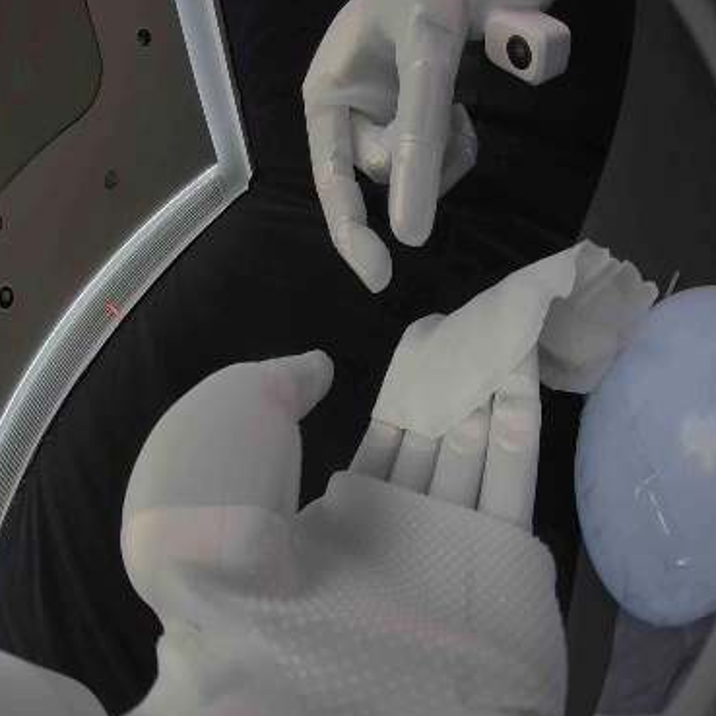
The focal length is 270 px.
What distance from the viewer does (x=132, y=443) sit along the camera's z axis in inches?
26.35

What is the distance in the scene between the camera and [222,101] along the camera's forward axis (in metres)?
0.98

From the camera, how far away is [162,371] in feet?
2.60

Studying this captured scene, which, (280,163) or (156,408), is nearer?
(156,408)

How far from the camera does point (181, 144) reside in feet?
3.03

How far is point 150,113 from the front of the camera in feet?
2.48

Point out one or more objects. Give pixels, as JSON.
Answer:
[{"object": "sheet face mask", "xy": [507, 340]}]

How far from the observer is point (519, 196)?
0.80m

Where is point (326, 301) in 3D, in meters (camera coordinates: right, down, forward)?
(-0.101, -0.149, 0.862)

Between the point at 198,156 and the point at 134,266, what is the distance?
541mm

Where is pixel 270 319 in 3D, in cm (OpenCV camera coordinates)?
(-29.1, -10.5, 85.0)

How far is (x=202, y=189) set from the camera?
107.4 cm

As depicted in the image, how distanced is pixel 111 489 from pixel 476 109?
1.62 m

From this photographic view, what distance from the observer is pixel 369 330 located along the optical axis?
79.6cm

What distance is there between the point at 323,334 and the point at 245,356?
0.26 meters

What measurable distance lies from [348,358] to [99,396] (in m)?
1.03
